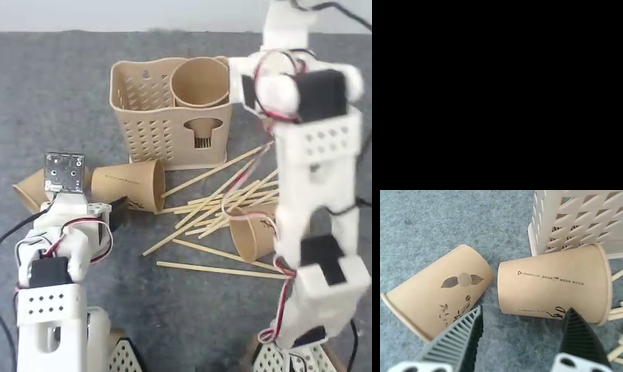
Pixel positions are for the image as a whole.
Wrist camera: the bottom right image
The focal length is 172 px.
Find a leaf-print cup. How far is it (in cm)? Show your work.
Location: (437, 300)
Edges: (401, 321), (482, 257)
Size in pixels = sqrt((482 - 401)^2 + (321 - 257)^2) = 103 px
Actual size ≈ 8.3 cm
Depth = focal length * actual size / size in pixels = 172 * 8.3 / 103 = 13.9 cm
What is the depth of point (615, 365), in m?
0.155
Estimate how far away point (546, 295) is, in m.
0.131
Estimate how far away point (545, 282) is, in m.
0.130
